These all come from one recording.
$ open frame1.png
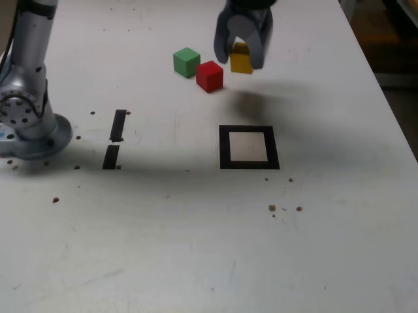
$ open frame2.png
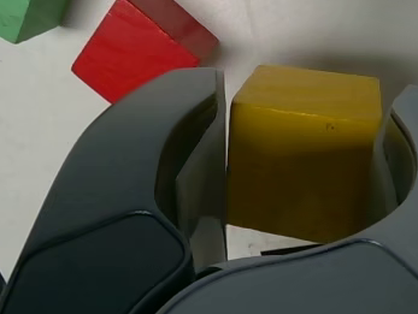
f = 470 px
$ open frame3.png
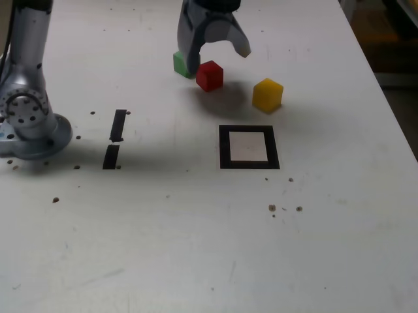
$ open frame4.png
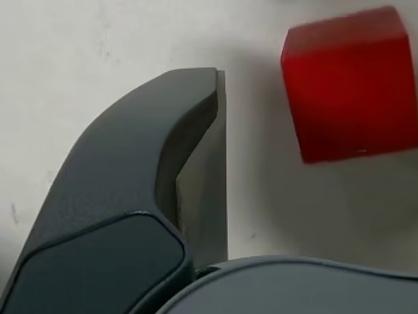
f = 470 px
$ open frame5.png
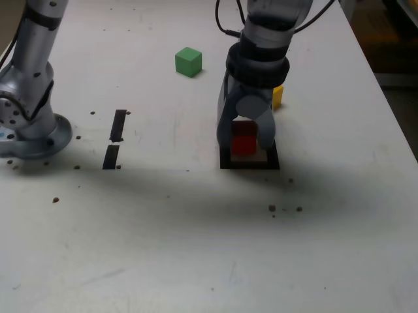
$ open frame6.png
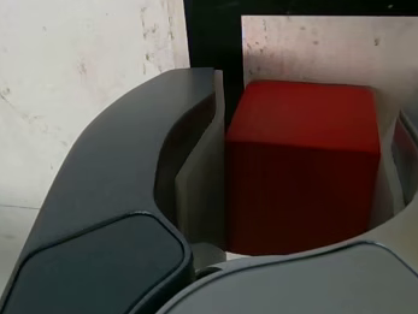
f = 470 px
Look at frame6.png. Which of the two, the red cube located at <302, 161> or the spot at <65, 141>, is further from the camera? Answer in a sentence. The spot at <65, 141> is deeper.
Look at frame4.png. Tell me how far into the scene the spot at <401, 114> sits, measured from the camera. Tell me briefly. About 147 mm from the camera.
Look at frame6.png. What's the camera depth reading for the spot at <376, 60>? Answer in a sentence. It's roughly 145 mm from the lens.
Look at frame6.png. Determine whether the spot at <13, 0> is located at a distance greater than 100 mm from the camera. Yep
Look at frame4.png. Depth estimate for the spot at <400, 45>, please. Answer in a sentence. It's 138 mm away.
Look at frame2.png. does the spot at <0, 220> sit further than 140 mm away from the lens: Yep
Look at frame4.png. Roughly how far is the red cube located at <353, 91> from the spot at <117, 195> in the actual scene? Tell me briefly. Roughly 94 mm.
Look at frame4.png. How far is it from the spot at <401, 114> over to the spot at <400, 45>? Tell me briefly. Estimated: 23 mm.
